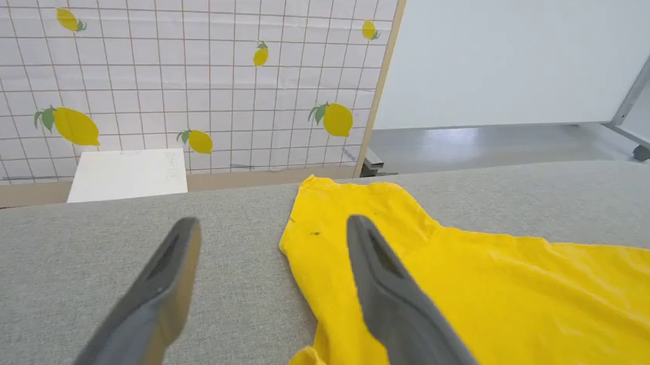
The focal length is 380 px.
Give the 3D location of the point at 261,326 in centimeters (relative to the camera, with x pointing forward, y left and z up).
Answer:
(24.0, 4.2, -9.6)

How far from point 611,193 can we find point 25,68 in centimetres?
93.4

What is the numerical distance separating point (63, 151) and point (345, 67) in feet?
2.132

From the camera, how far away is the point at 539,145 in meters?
1.490

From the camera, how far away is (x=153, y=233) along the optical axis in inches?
11.79

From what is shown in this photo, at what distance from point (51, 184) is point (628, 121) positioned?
7.437 ft

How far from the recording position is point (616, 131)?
161.5cm

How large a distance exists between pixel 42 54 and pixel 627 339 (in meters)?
0.877

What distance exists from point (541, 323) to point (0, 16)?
0.853 metres

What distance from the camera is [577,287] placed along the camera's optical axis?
316 mm

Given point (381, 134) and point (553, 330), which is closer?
point (553, 330)

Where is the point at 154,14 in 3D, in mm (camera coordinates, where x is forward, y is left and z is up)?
(658, 313, 313)

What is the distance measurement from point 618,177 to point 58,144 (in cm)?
96.9

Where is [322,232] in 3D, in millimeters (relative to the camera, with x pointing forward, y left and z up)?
(325, 3, -43)

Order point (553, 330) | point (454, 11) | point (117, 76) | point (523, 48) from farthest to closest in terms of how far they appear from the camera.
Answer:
point (523, 48), point (454, 11), point (117, 76), point (553, 330)

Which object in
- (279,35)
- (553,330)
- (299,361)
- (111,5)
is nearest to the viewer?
(299,361)

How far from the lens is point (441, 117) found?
1314 millimetres

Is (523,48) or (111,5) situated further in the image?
(523,48)

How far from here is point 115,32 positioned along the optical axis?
0.649m

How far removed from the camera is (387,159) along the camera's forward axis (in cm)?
123.0

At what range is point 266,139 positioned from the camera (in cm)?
89.9

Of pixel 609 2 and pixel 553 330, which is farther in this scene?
pixel 609 2

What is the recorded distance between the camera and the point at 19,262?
24.7 cm
